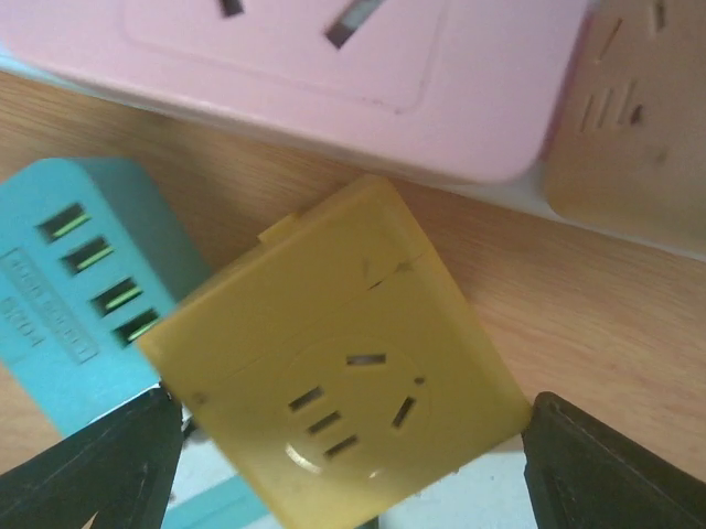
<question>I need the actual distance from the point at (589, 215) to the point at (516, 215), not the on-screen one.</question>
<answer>About 2.1 inches.</answer>
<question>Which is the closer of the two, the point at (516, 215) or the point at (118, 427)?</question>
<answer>The point at (118, 427).</answer>
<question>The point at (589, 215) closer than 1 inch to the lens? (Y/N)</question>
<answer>N.</answer>
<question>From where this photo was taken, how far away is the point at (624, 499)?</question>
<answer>About 2.4 inches.</answer>
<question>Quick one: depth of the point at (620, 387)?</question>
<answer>About 6.0 inches.</answer>
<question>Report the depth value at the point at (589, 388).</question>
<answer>About 6.0 inches.</answer>
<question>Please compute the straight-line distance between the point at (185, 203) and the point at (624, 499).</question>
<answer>About 5.0 inches.</answer>
